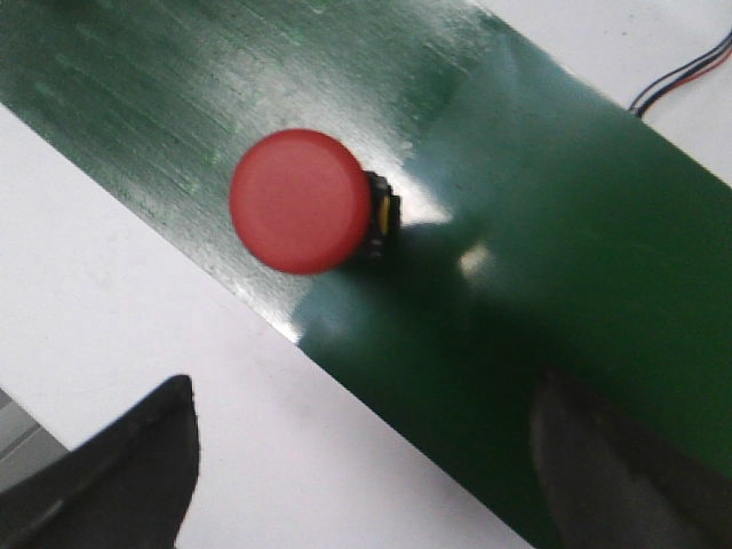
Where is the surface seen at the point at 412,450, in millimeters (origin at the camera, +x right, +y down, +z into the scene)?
(25, 98, 292)

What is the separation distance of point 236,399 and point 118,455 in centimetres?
22.7

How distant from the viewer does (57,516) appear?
6.7cm

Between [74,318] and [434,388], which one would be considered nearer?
[434,388]

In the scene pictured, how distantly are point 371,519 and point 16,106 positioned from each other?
0.838ft

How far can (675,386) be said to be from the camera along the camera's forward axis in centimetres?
20.9

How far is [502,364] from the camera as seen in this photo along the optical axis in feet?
0.708

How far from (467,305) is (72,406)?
9.04 inches

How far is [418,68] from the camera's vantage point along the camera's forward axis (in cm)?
21.6

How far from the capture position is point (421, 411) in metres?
0.220

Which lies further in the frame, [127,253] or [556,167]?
[127,253]

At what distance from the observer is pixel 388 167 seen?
0.218 metres

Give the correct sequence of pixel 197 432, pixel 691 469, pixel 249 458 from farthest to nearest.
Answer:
pixel 249 458
pixel 197 432
pixel 691 469

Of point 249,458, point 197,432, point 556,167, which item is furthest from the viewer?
point 249,458

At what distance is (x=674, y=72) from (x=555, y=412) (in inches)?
8.81

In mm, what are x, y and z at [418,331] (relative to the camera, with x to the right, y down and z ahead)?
(21, 27, 219)

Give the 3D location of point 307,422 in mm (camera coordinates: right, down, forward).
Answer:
(-30, 85, 298)

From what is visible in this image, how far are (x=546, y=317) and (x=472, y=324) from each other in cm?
2.7

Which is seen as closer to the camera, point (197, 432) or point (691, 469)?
point (691, 469)

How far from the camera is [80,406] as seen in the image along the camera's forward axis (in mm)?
311

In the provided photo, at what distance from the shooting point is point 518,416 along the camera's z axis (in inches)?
8.49

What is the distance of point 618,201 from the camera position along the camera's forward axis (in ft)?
0.684

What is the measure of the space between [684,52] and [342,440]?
0.822 feet
